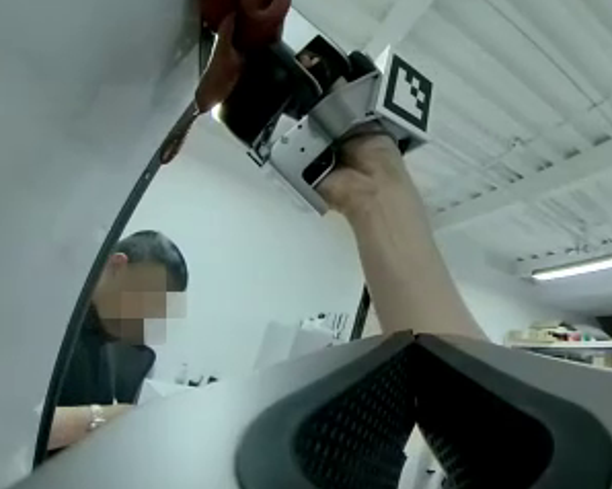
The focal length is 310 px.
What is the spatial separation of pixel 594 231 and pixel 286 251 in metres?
3.023

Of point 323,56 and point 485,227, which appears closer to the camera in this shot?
point 323,56

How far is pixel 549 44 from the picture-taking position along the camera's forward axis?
0.935 meters

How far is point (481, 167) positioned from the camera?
2.051 metres

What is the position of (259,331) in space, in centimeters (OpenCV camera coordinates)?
(-38.6, 70.5, 266.0)

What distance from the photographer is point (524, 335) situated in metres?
2.980

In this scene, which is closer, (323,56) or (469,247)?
(323,56)

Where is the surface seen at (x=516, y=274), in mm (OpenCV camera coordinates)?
(2680, 509, 3476)

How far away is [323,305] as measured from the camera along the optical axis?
2.834 meters

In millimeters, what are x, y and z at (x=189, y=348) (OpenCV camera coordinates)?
(-900, 793, 2488)

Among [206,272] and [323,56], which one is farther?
[206,272]

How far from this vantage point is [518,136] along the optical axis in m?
1.581

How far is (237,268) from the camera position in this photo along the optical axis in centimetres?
269.7

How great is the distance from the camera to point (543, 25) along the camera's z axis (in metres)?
0.872

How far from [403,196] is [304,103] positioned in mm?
109

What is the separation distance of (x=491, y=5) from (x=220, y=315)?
272.7cm

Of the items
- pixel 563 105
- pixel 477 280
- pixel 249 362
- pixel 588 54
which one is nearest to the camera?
pixel 588 54

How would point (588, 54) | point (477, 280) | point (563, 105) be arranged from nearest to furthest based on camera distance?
point (588, 54), point (563, 105), point (477, 280)

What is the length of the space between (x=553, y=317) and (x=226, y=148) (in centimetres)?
466.3

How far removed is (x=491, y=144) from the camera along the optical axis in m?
1.769

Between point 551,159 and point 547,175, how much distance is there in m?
0.132

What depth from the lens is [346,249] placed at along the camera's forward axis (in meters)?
2.971

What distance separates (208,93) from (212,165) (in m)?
2.722
